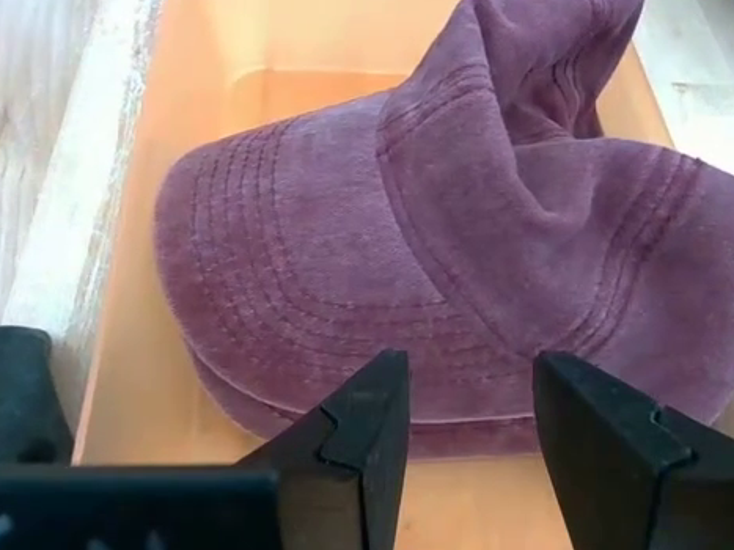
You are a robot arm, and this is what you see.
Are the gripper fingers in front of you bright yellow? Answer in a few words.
No, they are black.

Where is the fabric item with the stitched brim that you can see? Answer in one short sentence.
It is in the orange bin.

Let me know the depth of pixel x=168, y=167. I need it in mm.
about 185 millimetres

Pixel x=258, y=355 and the maroon hat at x=483, y=242: which of them is farther from the lens?
pixel x=258, y=355

Check whether the distance from the camera to pixel x=2, y=357 is below 390 millimetres.
yes

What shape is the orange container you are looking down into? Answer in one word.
Rectangular

